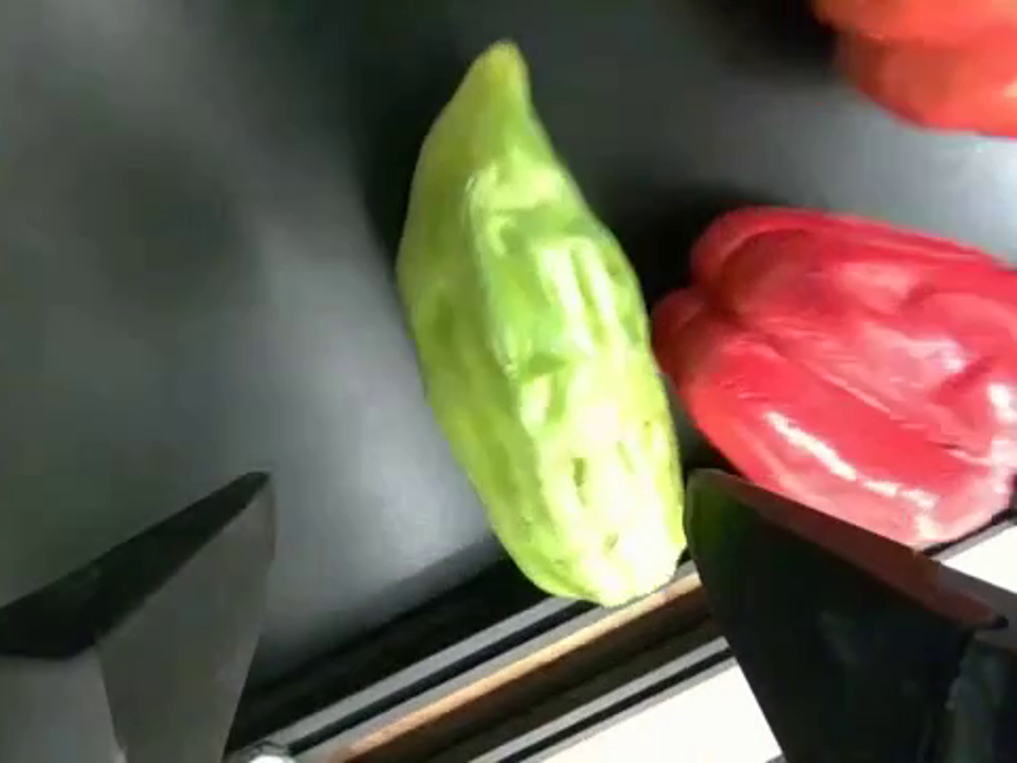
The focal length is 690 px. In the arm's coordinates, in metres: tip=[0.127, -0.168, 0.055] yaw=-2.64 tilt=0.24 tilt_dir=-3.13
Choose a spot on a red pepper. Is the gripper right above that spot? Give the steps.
Red pepper: pixel (884, 414)
Where the gripper would land: (444, 402)
Error right in the image ≈ 0.090 m
Error up in the image ≈ -0.004 m
Image right, in the arm's axes = (cos(yaw), sin(yaw)) = (cos(-2.64), sin(-2.64)) = (-0.877, -0.481)
Image up, in the arm's axes = (-sin(yaw), cos(yaw)) = (0.481, -0.877)
Move = error right × image right + error up × image up = 0.090 × (-0.877, -0.481) + (-0.004) × (0.481, -0.877) = (-0.081, -0.040) m
Target = tip + move = (0.127, -0.168) + (-0.081, -0.040) = (0.046, -0.208) m
Distance to move = √((-0.081)² + (-0.040)²) = 0.090 m
Lined up (within 0.02 m)? 0.090 ≥ 0.02, so no
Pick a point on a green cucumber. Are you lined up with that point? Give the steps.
Green cucumber: pixel (543, 403)
Where the gripper would land: (444, 402)
Error right in the image ≈ 0.016 m
Error up in the image ≈ 0.004 m
Image right, in the arm's axes = (cos(yaw), sin(yaw)) = (cos(-2.64), sin(-2.64)) = (-0.877, -0.481)
Image up, in the arm's axes = (-sin(yaw), cos(yaw)) = (0.481, -0.877)
Move = error right × image right + error up × image up = 0.016 × (-0.877, -0.481) + 0.004 × (0.481, -0.877) = (-0.012, -0.011) m
Target = tip + move = (0.127, -0.168) + (-0.012, -0.011) = (0.115, -0.179) m
Distance to move = √((-0.012)² + (-0.011)²) = 0.016 m
Lined up (within 0.02 m)? 0.016 < 0.02, so yes
